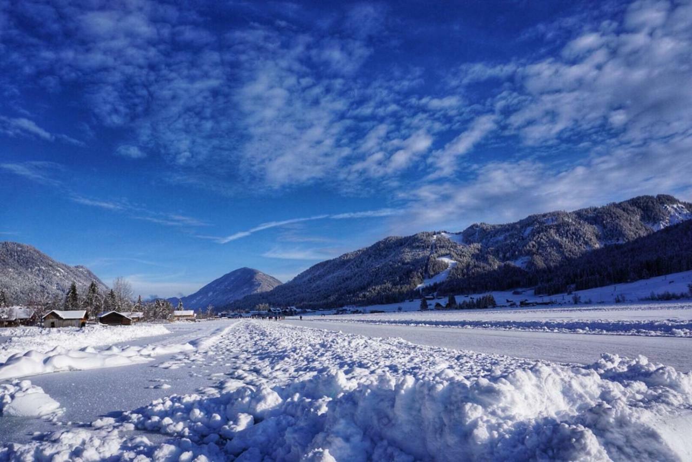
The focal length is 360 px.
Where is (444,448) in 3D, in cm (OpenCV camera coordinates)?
(96, 213, 350)

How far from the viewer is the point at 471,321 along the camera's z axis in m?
34.2

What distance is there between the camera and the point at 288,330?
94.6ft

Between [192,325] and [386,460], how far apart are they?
205 feet

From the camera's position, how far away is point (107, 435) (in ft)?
14.5

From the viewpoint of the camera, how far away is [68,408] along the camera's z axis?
19.5 feet

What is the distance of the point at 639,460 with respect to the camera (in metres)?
2.78

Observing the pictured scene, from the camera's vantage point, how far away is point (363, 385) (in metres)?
4.93

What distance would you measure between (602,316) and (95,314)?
299 ft

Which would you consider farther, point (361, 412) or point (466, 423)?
point (361, 412)

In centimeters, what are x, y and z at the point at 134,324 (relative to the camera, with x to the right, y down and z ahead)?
(-3628, 1607, 6141)

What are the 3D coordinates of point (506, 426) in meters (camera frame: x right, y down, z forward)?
(1.54, 1.87, 3.43)

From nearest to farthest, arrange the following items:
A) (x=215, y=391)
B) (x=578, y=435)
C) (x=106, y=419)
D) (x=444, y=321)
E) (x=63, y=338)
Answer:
(x=578, y=435), (x=106, y=419), (x=215, y=391), (x=63, y=338), (x=444, y=321)

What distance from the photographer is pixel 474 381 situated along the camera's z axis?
13.8 feet

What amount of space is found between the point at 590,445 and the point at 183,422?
478 cm

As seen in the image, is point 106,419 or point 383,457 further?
point 106,419

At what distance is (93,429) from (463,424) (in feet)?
15.5

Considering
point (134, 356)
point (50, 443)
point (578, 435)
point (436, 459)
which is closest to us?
point (578, 435)

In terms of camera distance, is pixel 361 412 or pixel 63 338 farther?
pixel 63 338

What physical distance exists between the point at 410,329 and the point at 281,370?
20.4 metres

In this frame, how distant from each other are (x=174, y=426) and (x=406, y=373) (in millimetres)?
4305

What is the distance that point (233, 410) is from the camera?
17.1 feet

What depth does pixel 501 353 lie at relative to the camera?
10.9 metres
